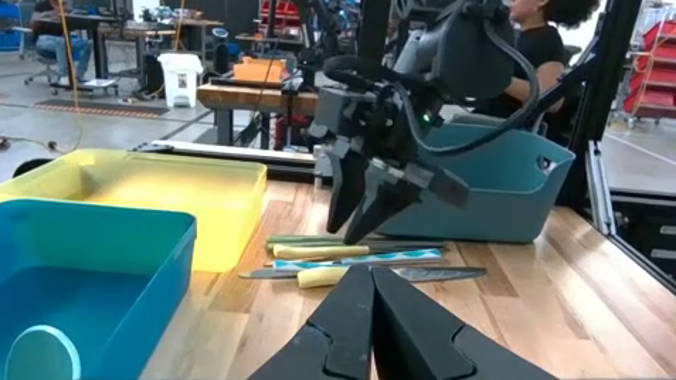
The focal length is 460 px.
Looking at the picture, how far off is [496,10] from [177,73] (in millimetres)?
4907

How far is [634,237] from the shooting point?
0.761 metres

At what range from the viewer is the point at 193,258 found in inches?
19.19

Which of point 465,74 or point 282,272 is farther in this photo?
point 282,272

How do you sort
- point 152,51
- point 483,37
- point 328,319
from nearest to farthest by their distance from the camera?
point 328,319 < point 483,37 < point 152,51

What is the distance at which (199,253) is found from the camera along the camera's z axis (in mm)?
498

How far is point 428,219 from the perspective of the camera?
1.890 ft

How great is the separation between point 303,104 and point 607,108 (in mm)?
1201

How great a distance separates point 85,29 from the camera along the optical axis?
15.590ft

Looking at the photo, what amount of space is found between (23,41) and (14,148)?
2.250 meters

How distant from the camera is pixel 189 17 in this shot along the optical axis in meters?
4.761

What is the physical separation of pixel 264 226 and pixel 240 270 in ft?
0.377

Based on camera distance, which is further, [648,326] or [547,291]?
[547,291]

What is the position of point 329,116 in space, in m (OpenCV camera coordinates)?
(-0.007, -0.062, 0.393)

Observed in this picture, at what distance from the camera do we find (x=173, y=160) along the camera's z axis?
0.654 metres

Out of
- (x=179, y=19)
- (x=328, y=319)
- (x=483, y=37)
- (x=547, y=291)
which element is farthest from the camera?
(x=179, y=19)

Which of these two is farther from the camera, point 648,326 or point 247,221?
point 247,221

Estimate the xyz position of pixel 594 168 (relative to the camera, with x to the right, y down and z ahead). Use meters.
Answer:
(0.397, -0.034, 0.715)

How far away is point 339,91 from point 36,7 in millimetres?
5616

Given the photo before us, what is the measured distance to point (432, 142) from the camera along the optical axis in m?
0.716

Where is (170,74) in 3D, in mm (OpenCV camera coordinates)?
(-1739, -1197, 4780)

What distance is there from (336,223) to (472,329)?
387mm

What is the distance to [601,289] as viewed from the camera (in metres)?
0.505
